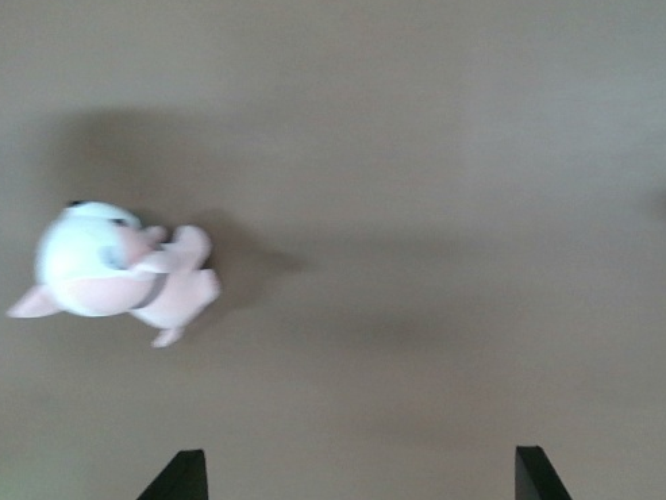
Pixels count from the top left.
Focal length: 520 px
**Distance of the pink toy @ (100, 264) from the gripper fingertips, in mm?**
~415mm

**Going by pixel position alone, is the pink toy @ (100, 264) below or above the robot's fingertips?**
above

